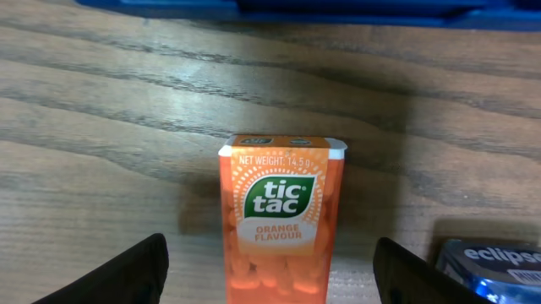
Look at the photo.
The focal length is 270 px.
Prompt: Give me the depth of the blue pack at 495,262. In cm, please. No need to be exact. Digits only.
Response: 9

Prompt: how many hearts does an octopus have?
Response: Three

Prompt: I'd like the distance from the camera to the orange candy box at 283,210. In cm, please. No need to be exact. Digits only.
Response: 9

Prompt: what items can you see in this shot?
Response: A Tic Tac box, part of an Eclipse pack, a blue object at the top edge and two dark gripper tips on a wood surface.

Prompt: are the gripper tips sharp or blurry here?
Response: Blurry, out of focus

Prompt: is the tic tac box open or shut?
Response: The Tic Tac box looks shut.

